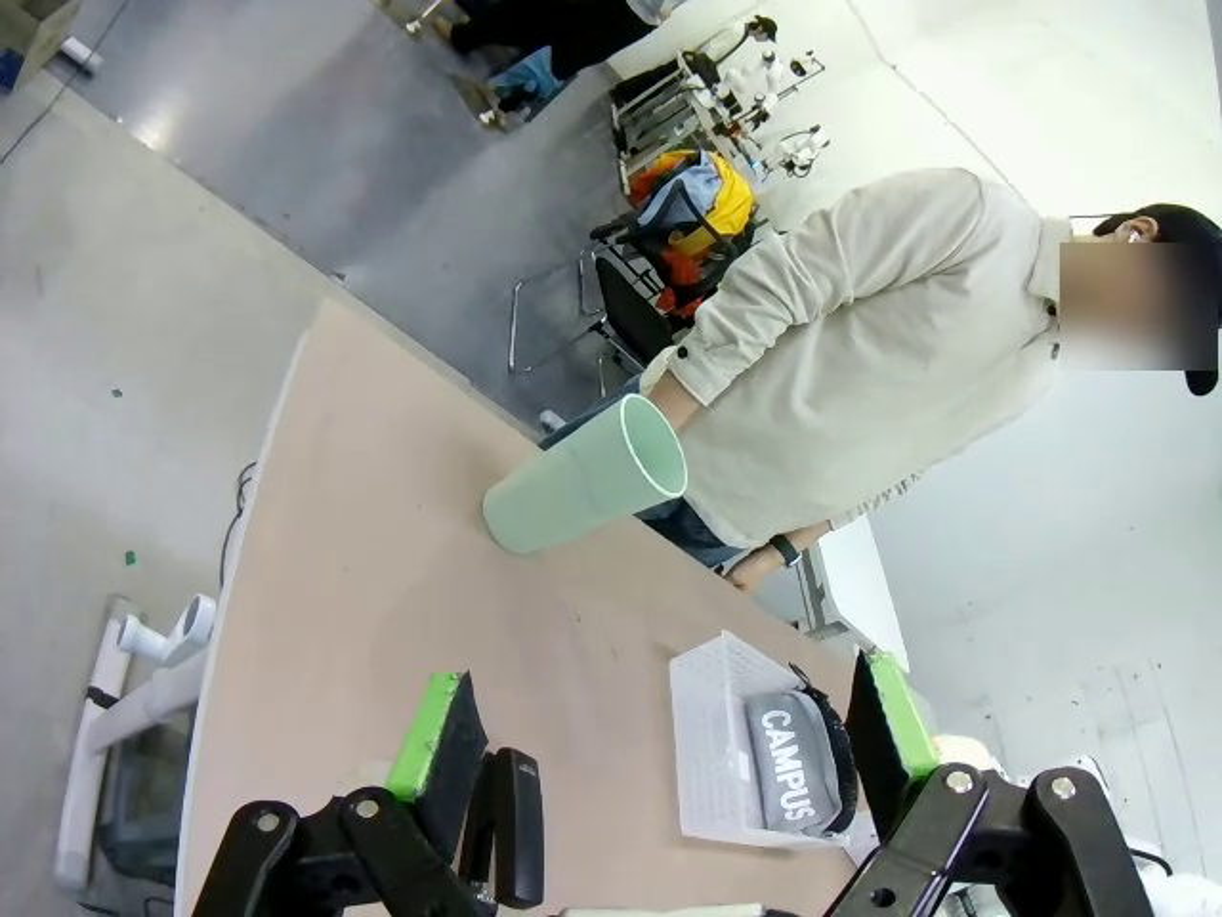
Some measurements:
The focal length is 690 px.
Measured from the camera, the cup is 20.7 inches away.
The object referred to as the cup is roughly 6.8 inches long.
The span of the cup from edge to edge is 2.9 inches.
